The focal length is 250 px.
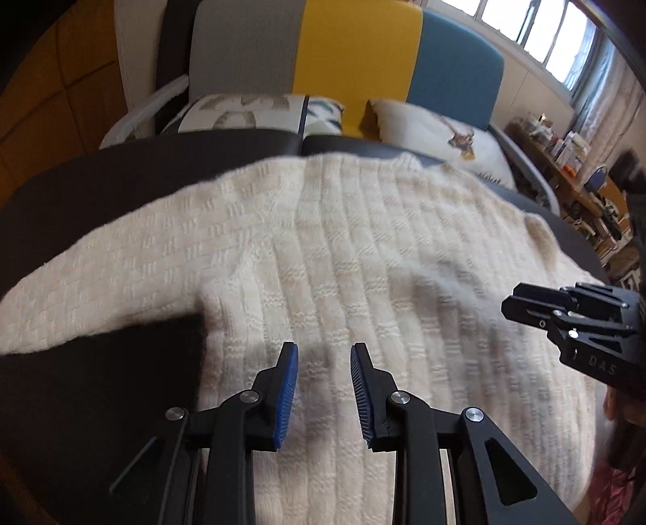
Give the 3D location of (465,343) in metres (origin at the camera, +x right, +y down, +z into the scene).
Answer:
(0.112, 0.048, 0.167)

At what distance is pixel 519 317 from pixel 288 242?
0.191m

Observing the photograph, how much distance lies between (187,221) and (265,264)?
8.9 centimetres

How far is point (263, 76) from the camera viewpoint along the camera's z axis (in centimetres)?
58.1

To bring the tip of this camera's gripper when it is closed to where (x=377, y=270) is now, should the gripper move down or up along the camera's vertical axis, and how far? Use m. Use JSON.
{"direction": "up", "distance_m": 0.044}

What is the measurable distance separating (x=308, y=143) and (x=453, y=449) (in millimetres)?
360

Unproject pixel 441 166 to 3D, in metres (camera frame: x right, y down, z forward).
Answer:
(0.167, -0.163, 0.291)

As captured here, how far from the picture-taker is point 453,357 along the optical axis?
0.159 metres

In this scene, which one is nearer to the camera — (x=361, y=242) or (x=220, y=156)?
(x=361, y=242)

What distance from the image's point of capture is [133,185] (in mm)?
236

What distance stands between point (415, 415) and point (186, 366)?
0.148 meters

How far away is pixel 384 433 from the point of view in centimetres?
6.7

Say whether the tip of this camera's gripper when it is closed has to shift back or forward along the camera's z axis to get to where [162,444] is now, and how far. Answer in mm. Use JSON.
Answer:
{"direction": "back", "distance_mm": 77}

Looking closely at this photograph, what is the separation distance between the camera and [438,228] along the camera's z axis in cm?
23.0

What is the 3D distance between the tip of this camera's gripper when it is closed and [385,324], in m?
0.055

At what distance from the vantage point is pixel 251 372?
0.436 feet

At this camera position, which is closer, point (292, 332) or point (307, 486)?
point (307, 486)

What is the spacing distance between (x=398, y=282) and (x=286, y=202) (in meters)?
0.119

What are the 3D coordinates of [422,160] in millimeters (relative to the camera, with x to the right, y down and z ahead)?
(153, -187, 324)

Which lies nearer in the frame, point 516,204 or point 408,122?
point 516,204

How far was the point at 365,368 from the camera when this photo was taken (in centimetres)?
10.2

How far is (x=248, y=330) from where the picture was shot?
147 millimetres

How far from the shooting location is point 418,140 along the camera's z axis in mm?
575

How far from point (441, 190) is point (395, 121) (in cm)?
50.3

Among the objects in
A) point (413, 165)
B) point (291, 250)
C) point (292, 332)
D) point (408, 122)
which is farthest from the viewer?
point (408, 122)

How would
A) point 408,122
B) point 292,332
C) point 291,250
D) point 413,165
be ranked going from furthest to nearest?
point 408,122 > point 413,165 > point 291,250 > point 292,332

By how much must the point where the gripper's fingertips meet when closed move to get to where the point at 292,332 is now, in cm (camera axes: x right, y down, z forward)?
(-1.8, -0.3, 2.4)
